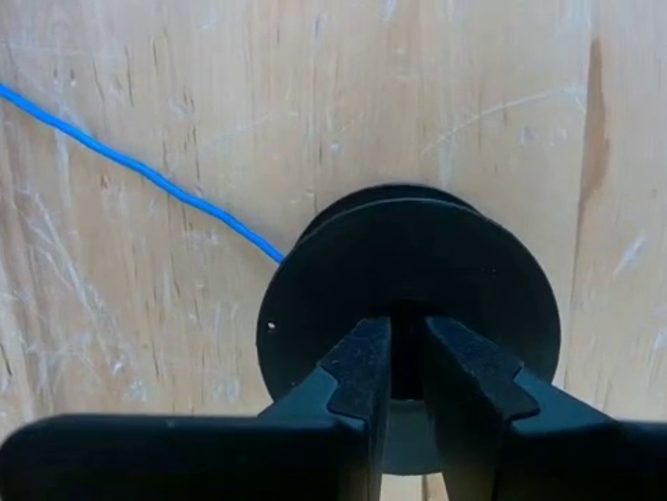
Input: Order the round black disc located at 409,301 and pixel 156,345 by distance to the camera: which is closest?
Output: the round black disc located at 409,301
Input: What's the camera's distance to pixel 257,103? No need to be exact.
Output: Around 125 mm.
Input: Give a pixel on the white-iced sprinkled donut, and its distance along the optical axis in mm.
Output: I can't find the white-iced sprinkled donut in this picture.
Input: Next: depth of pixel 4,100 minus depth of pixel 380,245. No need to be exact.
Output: About 26 mm further away.
